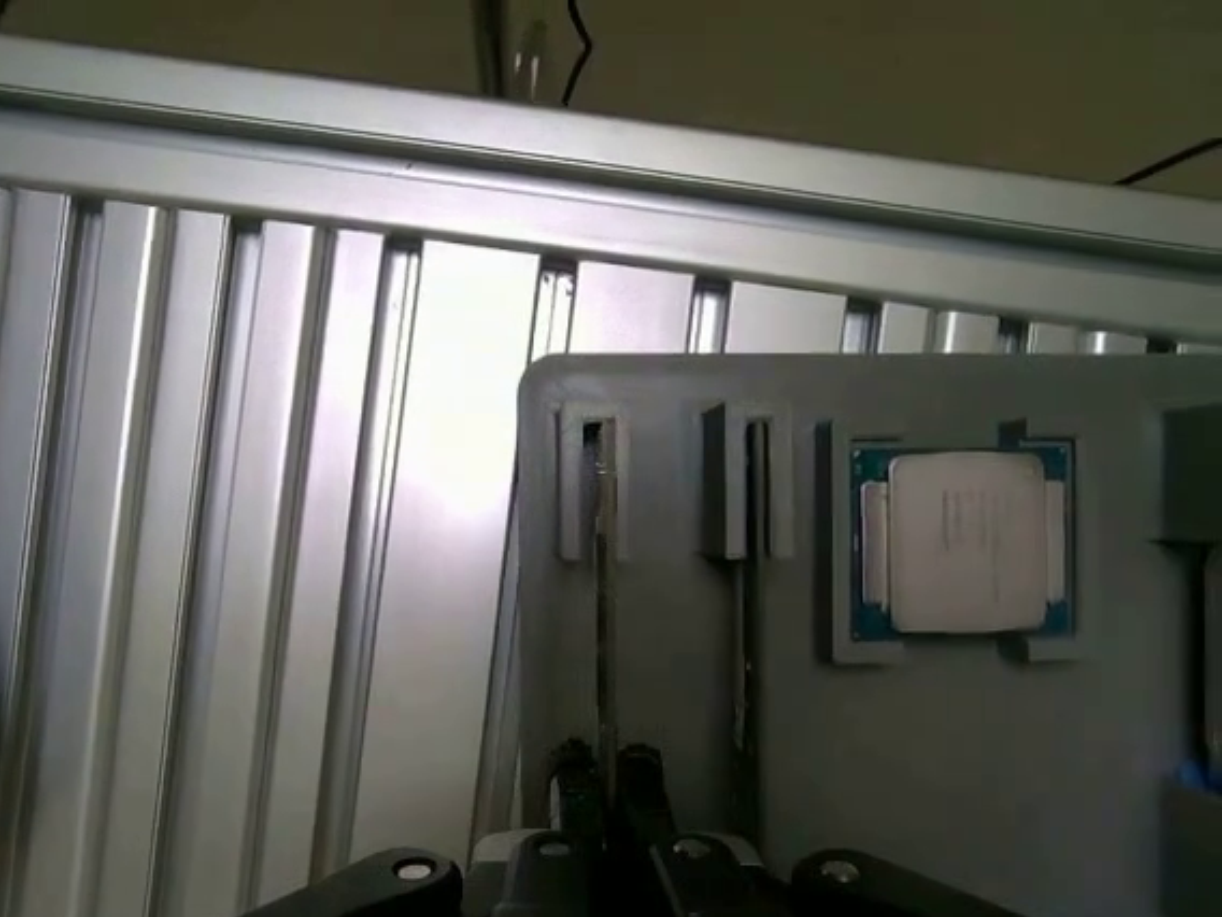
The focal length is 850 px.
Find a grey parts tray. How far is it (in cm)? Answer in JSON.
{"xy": [995, 763], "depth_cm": 20.8}
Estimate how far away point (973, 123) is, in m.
1.073
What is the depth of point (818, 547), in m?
0.204
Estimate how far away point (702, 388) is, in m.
0.205
